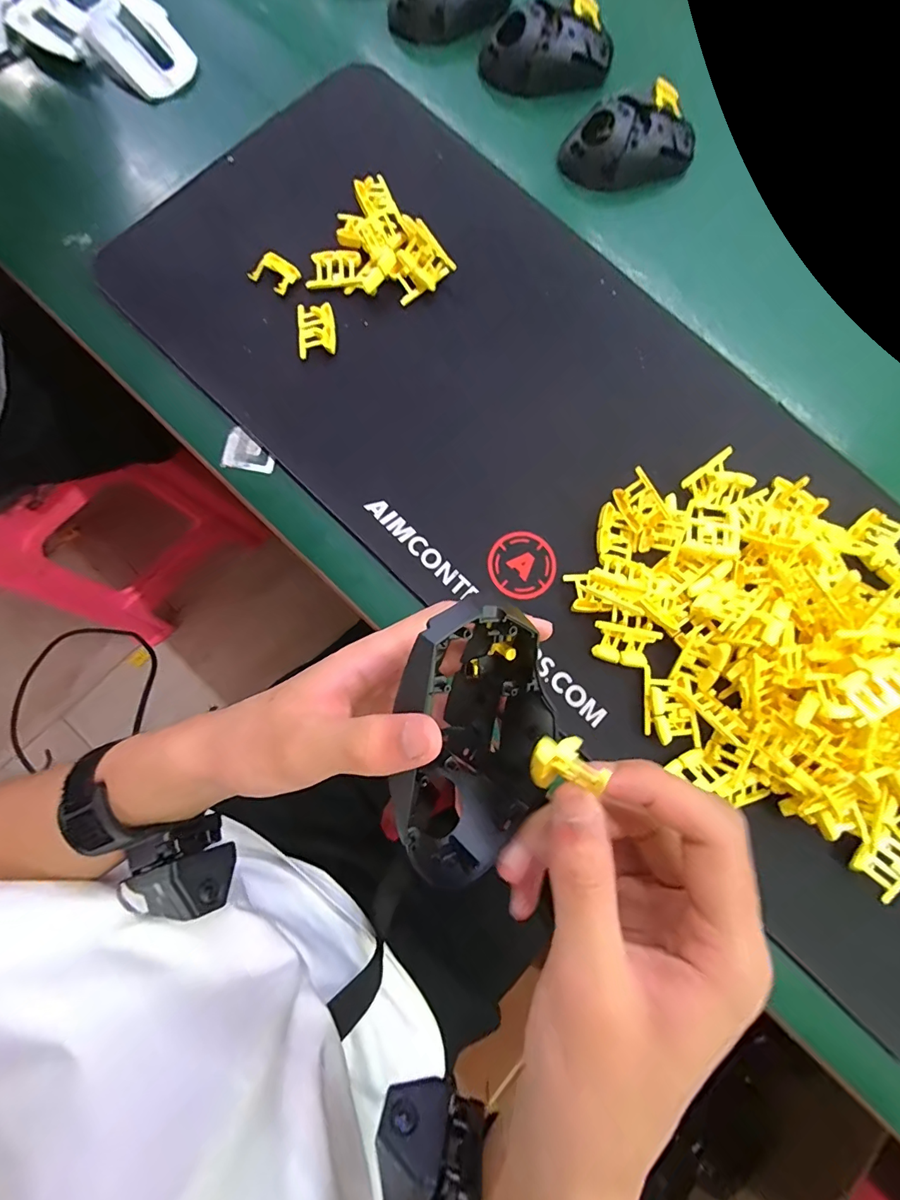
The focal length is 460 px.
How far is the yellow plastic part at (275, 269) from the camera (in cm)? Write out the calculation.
Opposite edges: (258, 260), (294, 285)
Actual size ≈ 3.3 cm
Size in the image = √((294 - 258)² + (285 - 260)²) = 44 px
Depth = focal length · actual size / size in the image = 460 · 3.3 / 44 = 34.5 cm
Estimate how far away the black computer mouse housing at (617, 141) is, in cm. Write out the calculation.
Opposite edges: (559, 150), (695, 150)
Actual size ≈ 11.4 cm
Size in the image = 695 - 559 = 136 px
Depth = focal length · actual size / size in the image = 460 · 11.4 / 136 = 38.6 cm
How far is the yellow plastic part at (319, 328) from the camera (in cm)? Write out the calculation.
Opposite edges: (304, 305), (304, 361)
Actual size ≈ 4.1 cm
Size in the image = 361 - 305 = 56 px
Depth = focal length · actual size / size in the image = 460 · 4.1 / 56 = 33.7 cm
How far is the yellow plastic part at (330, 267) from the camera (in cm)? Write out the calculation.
Opposite edges: (305, 283), (358, 283)
Actual size ≈ 4.0 cm
Size in the image = 358 - 305 = 53 px
Depth = focal length · actual size / size in the image = 460 · 4.0 / 53 = 34.7 cm
